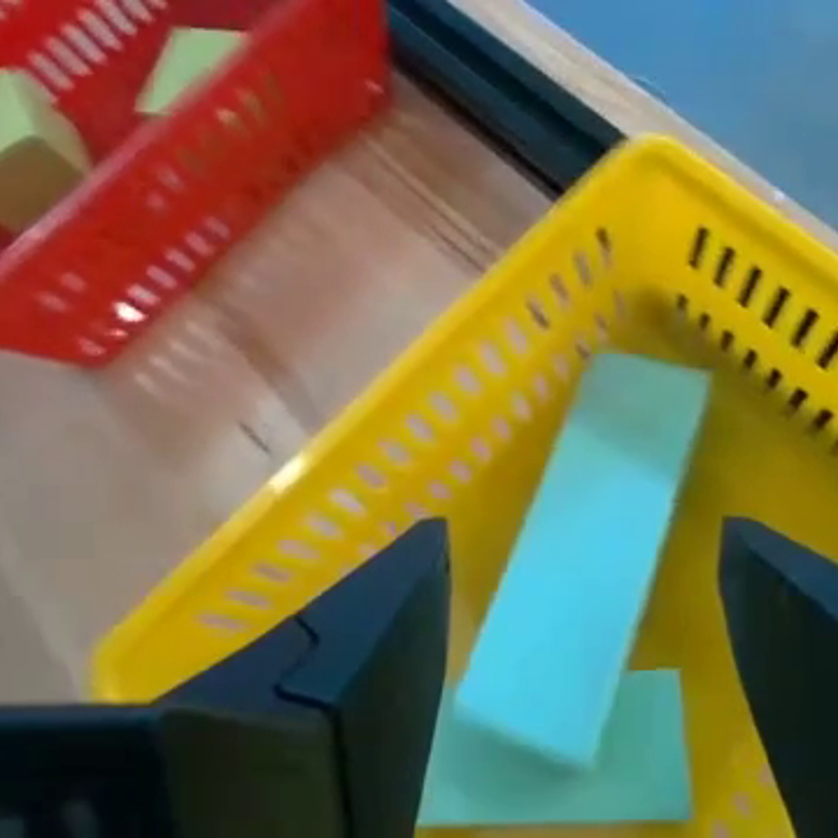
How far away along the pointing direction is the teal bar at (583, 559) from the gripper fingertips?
It's 1.7 in.
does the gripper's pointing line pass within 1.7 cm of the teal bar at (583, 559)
no
